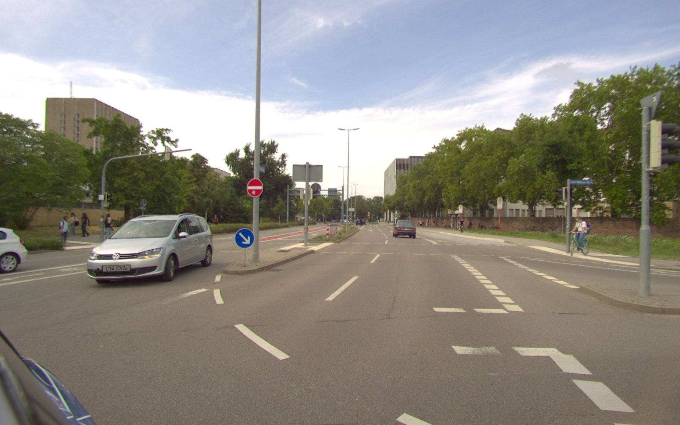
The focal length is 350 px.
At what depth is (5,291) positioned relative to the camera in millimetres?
7459

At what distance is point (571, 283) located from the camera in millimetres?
8166

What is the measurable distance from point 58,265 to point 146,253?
20.9ft

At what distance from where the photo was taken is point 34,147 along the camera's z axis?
22.5m

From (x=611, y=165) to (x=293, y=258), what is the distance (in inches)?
2046

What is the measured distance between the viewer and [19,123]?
23117 mm

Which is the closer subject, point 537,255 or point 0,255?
point 0,255

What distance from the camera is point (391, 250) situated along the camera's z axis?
1687 centimetres

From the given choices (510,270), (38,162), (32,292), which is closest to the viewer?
(32,292)

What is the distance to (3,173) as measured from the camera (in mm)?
22036

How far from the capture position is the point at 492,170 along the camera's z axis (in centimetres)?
5407

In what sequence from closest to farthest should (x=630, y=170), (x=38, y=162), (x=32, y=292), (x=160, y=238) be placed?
(x=32, y=292), (x=160, y=238), (x=38, y=162), (x=630, y=170)

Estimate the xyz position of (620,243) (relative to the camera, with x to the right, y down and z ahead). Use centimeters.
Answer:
(1638, 181, 2024)

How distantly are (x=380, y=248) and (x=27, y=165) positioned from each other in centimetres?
2133

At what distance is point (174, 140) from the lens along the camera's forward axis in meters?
42.2

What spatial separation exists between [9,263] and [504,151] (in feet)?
178

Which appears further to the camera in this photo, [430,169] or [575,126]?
[430,169]

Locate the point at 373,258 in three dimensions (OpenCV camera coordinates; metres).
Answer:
(1.47, 1.76, 13.58)

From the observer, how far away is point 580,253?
16.8m

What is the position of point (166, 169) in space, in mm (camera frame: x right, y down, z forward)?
(-17688, -4235, 37158)

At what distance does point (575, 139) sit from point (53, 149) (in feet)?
129

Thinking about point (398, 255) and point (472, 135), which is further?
point (472, 135)

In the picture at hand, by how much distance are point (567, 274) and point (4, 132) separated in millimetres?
30929
